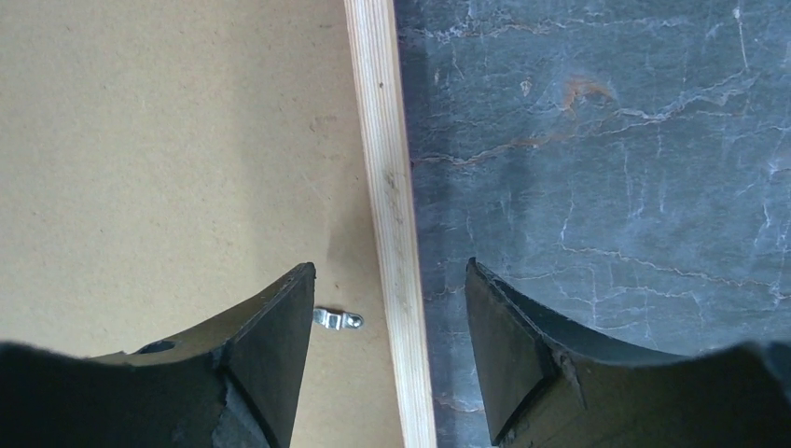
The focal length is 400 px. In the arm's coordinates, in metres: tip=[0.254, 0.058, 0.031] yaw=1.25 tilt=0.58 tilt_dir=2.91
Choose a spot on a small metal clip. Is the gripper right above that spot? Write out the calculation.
Small metal clip: at (336, 321)
Going straight down, the gripper lands at: (391, 257)
Gap right in the picture ≈ -0.025 m
Gap up in the picture ≈ -0.033 m
Picture right, in the arm's axes = (cos(yaw), sin(yaw)) = (cos(1.25), sin(1.25)) = (0.315, 0.949)
Picture up, in the arm's axes = (-sin(yaw), cos(yaw)) = (-0.949, 0.315)
Move = gap right × picture right + gap up × picture up = -0.025 × (0.315, 0.949) + (-0.033) × (-0.949, 0.315) = (0.023, -0.034) m
Target = tip + move = (0.254, 0.058) + (0.023, -0.034) = (0.277, 0.024) m
Distance to move = √(0.023² + (-0.034)²) = 0.041 m
Lined up (within 0.02 m)? 0.041 ≥ 0.02, so no
